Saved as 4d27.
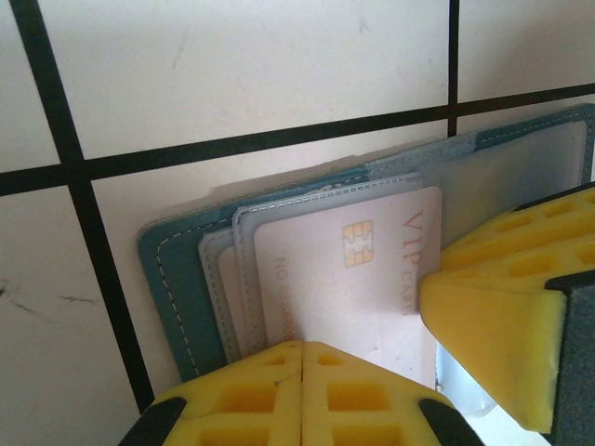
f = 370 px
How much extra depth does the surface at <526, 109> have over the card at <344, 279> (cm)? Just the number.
3.0
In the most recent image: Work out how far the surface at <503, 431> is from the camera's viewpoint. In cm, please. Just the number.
17.3
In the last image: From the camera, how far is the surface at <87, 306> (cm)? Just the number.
7.5
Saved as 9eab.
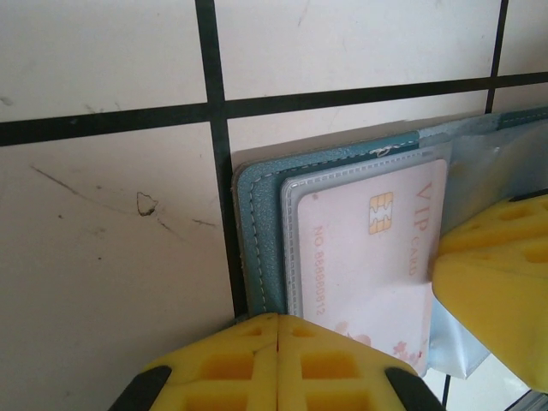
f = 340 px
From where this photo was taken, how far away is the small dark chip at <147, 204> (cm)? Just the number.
7.2
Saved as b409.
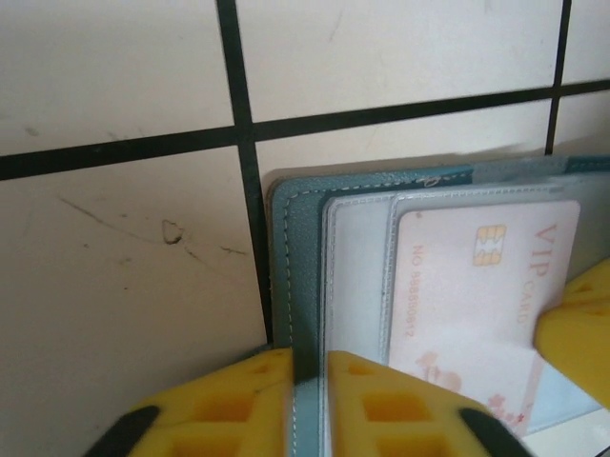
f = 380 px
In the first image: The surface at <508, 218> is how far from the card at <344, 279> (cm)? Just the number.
6.0
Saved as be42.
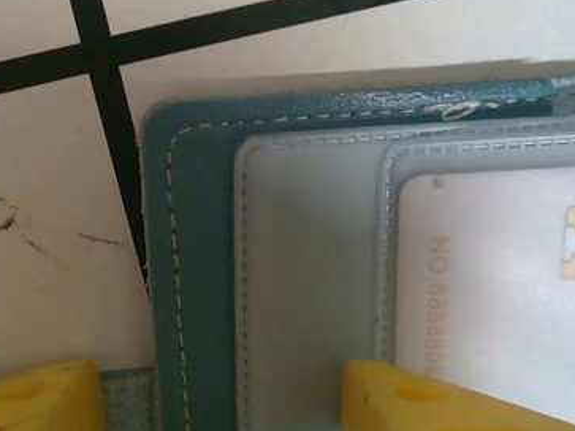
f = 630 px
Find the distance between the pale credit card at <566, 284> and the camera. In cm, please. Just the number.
9.7
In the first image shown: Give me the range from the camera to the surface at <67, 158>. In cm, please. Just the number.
6.7
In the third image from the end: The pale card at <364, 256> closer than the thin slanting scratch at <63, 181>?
no
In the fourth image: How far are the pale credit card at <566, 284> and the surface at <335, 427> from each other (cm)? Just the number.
4.0
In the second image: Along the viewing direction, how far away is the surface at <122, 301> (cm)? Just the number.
7.5
